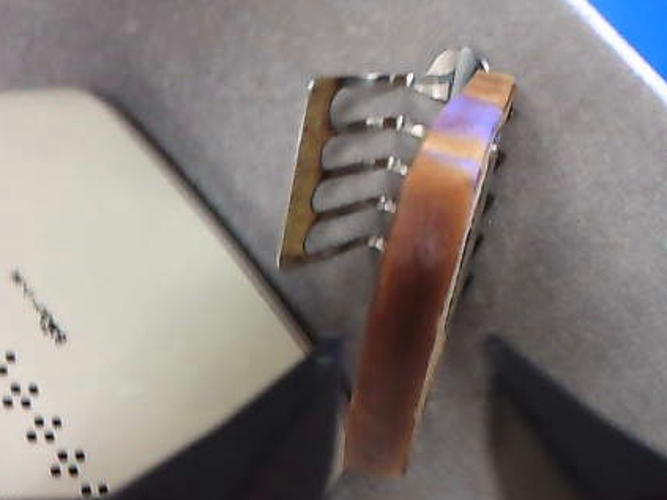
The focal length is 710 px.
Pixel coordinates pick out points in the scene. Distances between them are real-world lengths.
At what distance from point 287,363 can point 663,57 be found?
0.675ft

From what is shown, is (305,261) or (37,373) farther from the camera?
(305,261)

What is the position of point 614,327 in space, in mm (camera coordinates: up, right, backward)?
(-32, 117, -290)

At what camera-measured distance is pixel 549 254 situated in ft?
0.97

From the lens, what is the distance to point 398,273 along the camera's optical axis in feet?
0.56

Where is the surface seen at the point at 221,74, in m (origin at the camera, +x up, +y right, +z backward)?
(0.087, -0.055, -0.359)

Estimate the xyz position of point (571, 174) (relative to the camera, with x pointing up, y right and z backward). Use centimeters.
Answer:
(3.1, 9.7, -28.2)

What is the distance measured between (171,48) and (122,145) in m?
0.06

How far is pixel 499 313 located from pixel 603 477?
0.773 feet

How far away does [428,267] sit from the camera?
0.17m

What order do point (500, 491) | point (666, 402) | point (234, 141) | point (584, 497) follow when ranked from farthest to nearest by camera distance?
point (234, 141)
point (500, 491)
point (666, 402)
point (584, 497)

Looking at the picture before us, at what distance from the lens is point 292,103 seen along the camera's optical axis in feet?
1.12

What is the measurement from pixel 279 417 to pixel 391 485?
0.29 meters

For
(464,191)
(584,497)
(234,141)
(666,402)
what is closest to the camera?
(584,497)

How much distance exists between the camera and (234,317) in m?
0.33

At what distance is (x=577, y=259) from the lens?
0.29 metres

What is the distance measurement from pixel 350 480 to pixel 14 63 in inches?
11.84

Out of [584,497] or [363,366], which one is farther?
[363,366]

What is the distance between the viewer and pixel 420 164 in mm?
178

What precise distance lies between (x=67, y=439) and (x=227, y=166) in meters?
0.16

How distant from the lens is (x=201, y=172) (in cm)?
38.1

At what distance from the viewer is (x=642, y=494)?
0.08 m

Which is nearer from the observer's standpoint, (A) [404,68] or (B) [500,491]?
(A) [404,68]
